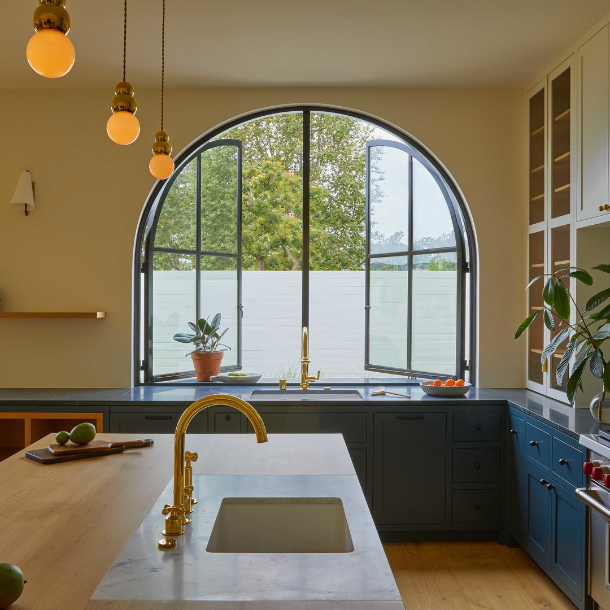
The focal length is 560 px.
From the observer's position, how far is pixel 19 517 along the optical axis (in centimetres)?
146

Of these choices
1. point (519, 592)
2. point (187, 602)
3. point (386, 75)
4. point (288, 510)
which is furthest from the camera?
point (386, 75)

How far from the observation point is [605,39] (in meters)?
2.73

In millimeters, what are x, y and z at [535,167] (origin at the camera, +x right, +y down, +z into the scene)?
(1502, -895, 3641)

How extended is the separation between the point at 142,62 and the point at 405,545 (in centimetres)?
330

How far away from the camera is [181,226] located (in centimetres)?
398

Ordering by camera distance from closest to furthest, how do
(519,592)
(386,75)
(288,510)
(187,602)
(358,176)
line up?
(187,602)
(288,510)
(519,592)
(386,75)
(358,176)

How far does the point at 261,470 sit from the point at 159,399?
5.48 feet

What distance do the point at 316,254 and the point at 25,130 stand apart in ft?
19.2

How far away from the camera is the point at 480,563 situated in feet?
10.2

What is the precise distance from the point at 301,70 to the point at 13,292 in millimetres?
2403

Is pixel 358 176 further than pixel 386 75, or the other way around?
pixel 358 176

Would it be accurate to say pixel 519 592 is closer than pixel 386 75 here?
Yes

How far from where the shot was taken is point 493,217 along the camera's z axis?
12.4ft

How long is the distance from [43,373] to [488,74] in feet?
11.6

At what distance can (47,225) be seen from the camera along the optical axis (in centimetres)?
378

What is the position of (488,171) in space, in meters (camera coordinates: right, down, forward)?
(1.25, -0.91, 3.79)

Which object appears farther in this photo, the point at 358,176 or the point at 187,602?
the point at 358,176

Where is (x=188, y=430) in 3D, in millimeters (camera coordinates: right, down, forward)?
(-683, 740, 3293)

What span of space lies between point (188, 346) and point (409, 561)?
80.1 inches

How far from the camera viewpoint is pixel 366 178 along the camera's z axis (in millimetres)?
4043

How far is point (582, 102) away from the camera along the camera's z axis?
295 centimetres

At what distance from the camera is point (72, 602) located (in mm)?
1040
